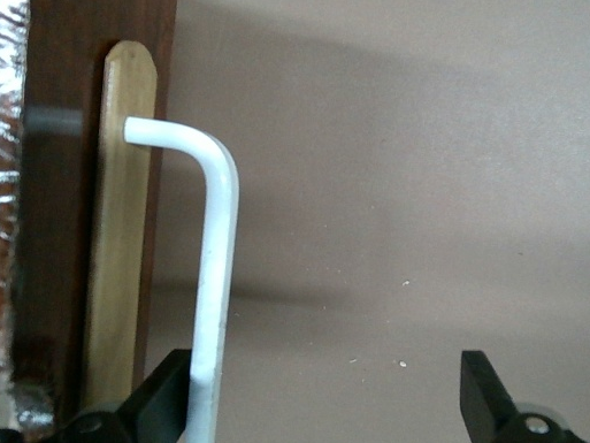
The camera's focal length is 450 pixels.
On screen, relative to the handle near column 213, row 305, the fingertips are lower.
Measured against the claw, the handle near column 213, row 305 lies left.
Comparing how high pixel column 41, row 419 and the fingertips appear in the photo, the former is lower.
